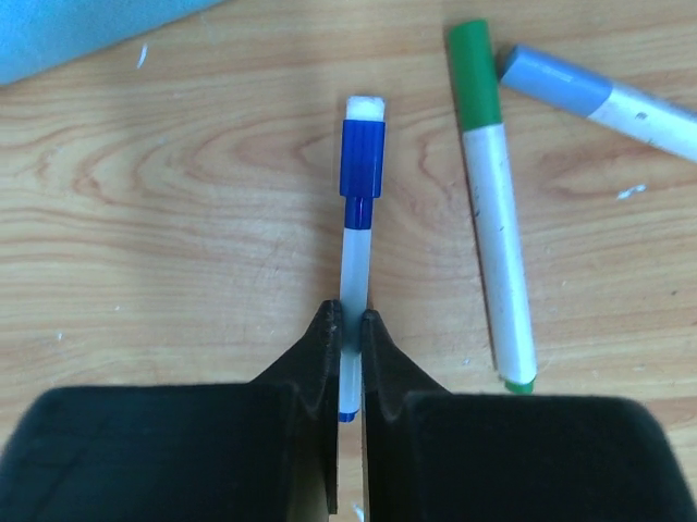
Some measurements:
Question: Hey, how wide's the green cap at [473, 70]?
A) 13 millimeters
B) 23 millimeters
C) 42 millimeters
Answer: A

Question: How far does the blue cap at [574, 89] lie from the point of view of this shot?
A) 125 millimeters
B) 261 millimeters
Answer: A

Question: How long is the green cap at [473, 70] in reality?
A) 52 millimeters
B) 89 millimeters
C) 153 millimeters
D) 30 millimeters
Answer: D

